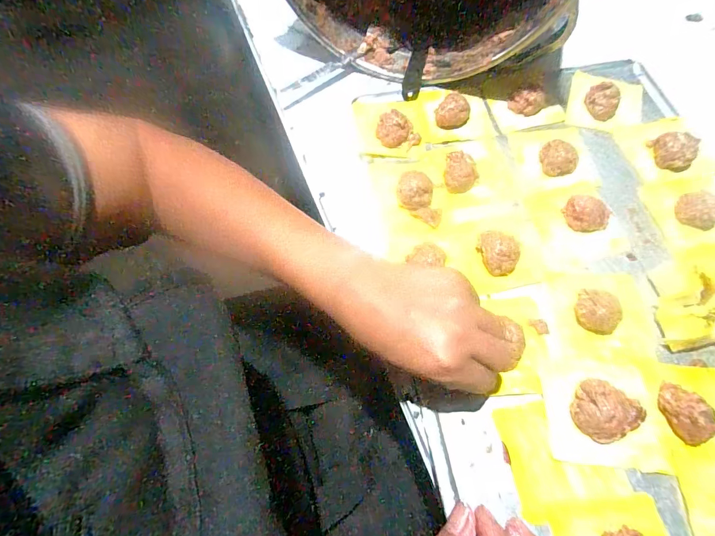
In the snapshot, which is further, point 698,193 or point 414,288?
point 698,193

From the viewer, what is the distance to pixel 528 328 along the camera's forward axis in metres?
0.303

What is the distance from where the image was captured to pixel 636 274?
0.323 m

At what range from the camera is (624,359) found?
29.6cm

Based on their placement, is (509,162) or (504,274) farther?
(509,162)

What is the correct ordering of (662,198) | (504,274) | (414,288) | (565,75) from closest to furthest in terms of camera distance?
(414,288), (504,274), (662,198), (565,75)

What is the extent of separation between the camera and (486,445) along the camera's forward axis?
10.56 inches

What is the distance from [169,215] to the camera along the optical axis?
27.7 cm

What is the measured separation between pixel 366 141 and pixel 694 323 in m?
0.320

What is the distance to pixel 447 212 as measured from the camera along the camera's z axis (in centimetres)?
35.3

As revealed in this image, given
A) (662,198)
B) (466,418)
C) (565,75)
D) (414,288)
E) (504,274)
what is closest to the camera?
(414,288)

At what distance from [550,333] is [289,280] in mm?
212

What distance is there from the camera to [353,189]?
36.9 cm

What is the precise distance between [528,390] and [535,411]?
15 millimetres

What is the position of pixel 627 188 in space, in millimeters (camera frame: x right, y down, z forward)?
(264, -78, 366)

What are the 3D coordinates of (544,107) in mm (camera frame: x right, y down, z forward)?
(204, -175, 408)

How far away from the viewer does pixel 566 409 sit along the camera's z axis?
27.9 cm

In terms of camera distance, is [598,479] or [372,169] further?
[372,169]

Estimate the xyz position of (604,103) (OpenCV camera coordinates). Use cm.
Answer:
(26.0, -17.4, 39.5)

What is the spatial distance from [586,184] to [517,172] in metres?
0.066

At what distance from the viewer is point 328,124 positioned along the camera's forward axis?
405mm

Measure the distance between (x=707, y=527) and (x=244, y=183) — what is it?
397 millimetres

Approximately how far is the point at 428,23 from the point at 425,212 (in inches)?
9.65
